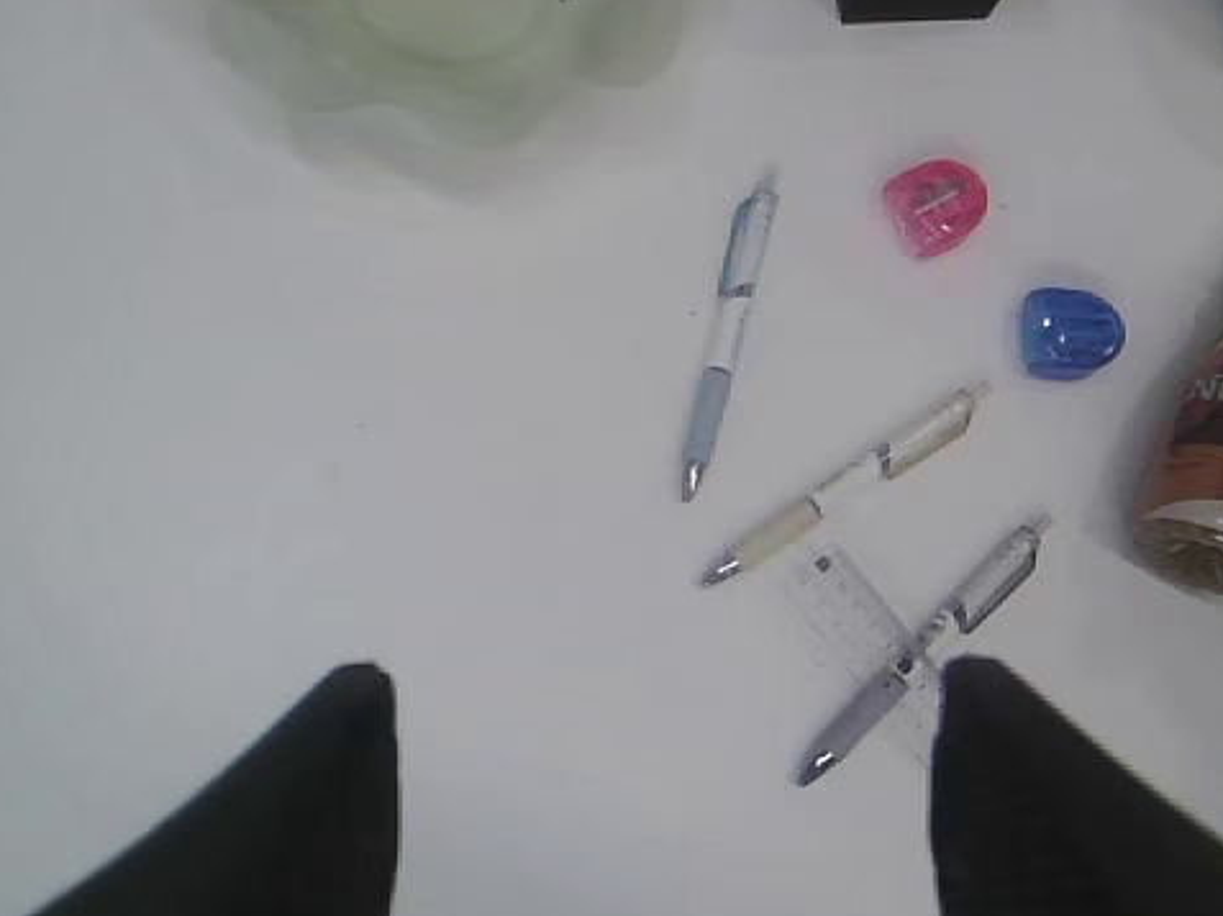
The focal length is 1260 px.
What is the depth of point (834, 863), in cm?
46.7
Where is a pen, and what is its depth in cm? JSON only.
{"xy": [752, 224], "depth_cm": 52.4}
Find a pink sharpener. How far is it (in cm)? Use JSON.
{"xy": [939, 198], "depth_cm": 53.1}
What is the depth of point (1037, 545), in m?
0.505
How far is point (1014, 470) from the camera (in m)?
0.519
